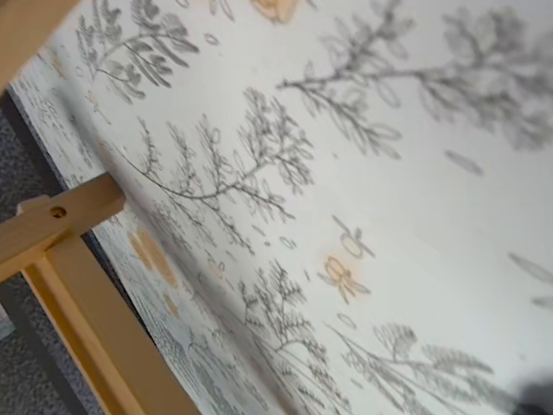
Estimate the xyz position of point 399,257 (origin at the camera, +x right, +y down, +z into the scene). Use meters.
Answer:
(0.025, 0.009, 0.113)

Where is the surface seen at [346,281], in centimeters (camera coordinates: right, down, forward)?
(1.7, 1.6, 13.8)

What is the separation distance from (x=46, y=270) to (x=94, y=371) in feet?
0.164

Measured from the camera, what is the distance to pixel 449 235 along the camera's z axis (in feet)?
0.317

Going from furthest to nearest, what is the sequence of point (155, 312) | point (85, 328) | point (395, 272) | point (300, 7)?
point (155, 312) > point (85, 328) > point (395, 272) > point (300, 7)

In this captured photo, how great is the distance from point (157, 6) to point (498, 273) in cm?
10.1

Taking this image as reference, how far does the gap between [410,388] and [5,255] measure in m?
0.182

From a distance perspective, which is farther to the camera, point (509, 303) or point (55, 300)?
point (55, 300)

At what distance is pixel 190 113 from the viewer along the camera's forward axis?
0.519 feet

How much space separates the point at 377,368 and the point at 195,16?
9.8 centimetres

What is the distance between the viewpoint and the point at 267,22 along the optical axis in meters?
0.104

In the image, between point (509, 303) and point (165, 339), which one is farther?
point (165, 339)

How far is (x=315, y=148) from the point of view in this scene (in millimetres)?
115

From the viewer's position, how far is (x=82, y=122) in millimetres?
284

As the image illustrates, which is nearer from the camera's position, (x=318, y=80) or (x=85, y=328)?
(x=318, y=80)

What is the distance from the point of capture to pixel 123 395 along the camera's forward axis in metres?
0.246

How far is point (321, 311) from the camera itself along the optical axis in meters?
0.161

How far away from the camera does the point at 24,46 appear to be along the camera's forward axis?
3.80 inches

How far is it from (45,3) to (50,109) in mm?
277

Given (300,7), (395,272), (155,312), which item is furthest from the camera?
(155,312)

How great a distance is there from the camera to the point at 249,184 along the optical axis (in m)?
0.153

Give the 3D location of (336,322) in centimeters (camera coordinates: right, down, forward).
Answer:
(1.6, 2.9, 15.7)

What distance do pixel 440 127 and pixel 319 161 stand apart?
0.121ft
